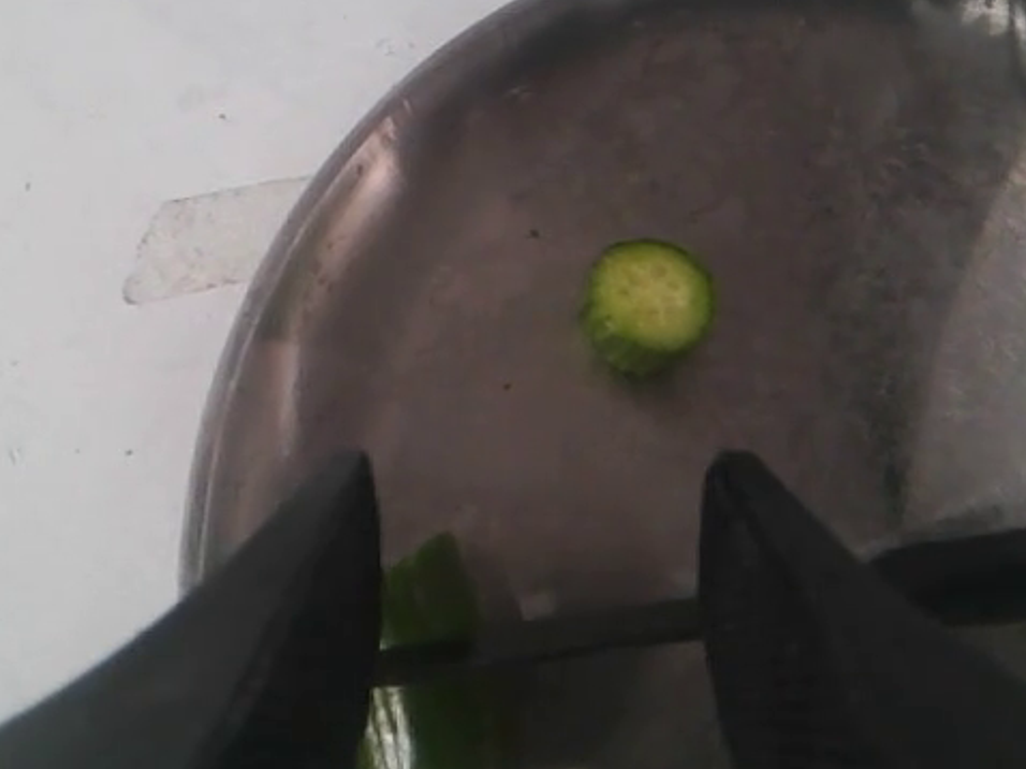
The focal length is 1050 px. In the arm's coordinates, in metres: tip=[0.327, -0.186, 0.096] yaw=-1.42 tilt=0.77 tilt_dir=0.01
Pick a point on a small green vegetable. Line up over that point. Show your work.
Small green vegetable: at (428, 591)
Spot straight below the gripper: (481, 589)
Error right in the image ≈ -0.009 m
Error up in the image ≈ -0.002 m
Image right, in the arm's axes = (cos(yaw), sin(yaw)) = (cos(-1.42), sin(-1.42)) = (0.150, -0.989)
Image up, in the arm's axes = (-sin(yaw), cos(yaw)) = (0.989, 0.150)
Move = error right × image right + error up × image up = -0.009 × (0.150, -0.989) + (-0.002) × (0.989, 0.150) = (-0.003, 0.009) m
Target = tip + move = (0.327, -0.186) + (-0.003, 0.009) = (0.324, -0.177) m
Distance to move = √((-0.003)² + 0.009²) = 0.009 m
Lined up before the move (within 0.02 m)? 0.009 < 0.02, so yes
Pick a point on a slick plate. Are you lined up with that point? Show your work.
Slick plate: at (275, 402)
Spot straight below the gripper: (481, 589)
Error right in the image ≈ -0.039 m
Error up in the image ≈ 0.031 m
Image right, in the arm's axes = (cos(yaw), sin(yaw)) = (cos(-1.42), sin(-1.42)) = (0.150, -0.989)
Image up, in the arm's axes = (-sin(yaw), cos(yaw)) = (0.989, 0.150)
Move = error right × image right + error up × image up = -0.039 × (0.150, -0.989) + 0.031 × (0.989, 0.150) = (0.025, 0.043) m
Target = tip + move = (0.327, -0.186) + (0.025, 0.043) = (0.352, -0.143) m
Distance to move = √(0.025² + 0.043²) = 0.050 m
Lined up (within 0.02 m)? 0.050 ≥ 0.02, so no
